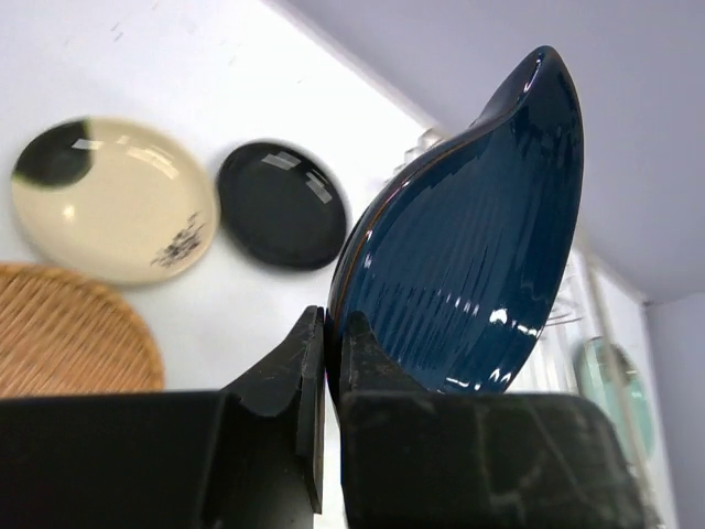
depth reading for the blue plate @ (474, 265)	6.9 inches
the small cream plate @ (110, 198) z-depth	14.2 inches
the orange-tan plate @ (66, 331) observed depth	11.9 inches
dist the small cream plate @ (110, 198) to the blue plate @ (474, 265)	12.6 inches
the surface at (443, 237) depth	6.2 inches
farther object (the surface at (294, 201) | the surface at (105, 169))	the surface at (294, 201)
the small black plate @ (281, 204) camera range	18.0 inches
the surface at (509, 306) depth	7.8 inches
